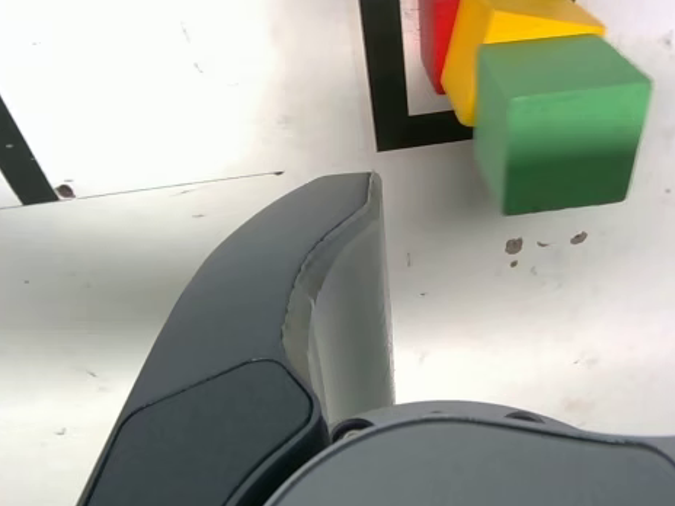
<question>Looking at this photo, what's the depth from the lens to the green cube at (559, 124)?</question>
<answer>about 15.3 cm</answer>
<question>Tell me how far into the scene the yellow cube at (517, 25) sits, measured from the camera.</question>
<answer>about 17.4 cm</answer>
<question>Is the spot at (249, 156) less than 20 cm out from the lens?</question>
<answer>no</answer>
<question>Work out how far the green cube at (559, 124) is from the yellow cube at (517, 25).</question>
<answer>about 4.2 cm</answer>
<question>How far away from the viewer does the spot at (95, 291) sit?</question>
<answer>about 34.8 cm</answer>
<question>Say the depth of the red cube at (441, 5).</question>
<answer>about 21.0 cm</answer>
